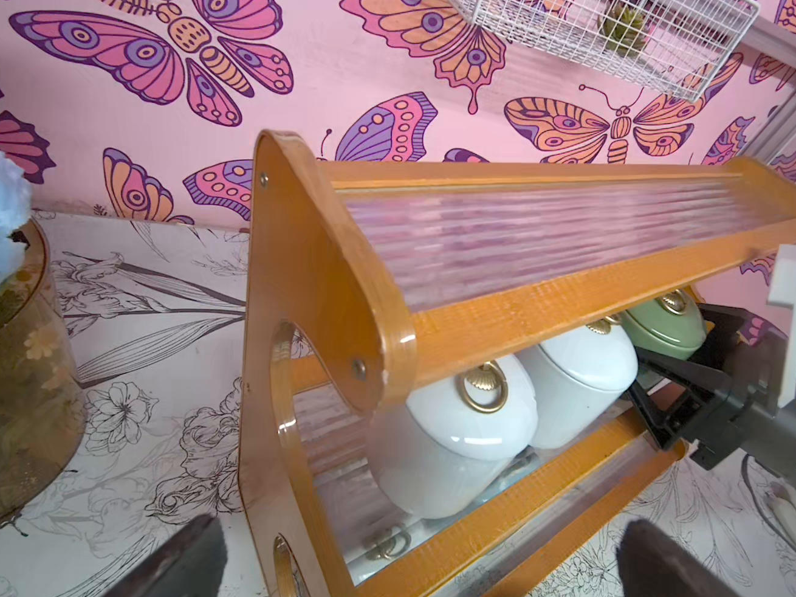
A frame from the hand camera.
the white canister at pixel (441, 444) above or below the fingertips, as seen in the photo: above
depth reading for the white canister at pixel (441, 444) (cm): 18.0
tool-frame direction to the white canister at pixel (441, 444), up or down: down
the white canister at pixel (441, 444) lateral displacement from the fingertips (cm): right 0.7
